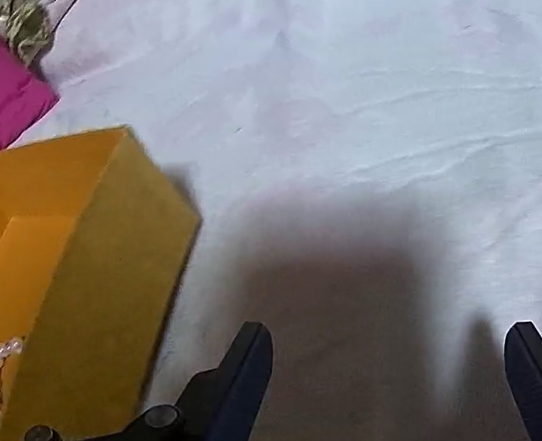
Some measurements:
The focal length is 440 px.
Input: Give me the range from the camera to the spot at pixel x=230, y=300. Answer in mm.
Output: 183
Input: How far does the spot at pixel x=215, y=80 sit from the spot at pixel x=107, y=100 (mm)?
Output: 132
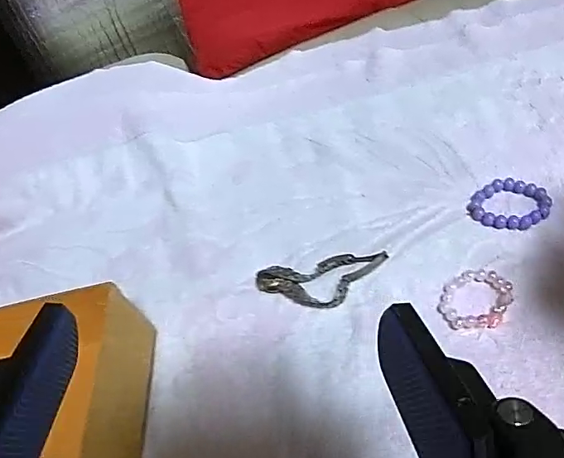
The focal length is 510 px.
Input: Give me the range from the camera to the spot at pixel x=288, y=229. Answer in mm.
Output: 424
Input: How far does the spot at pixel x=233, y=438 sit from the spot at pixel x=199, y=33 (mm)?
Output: 704
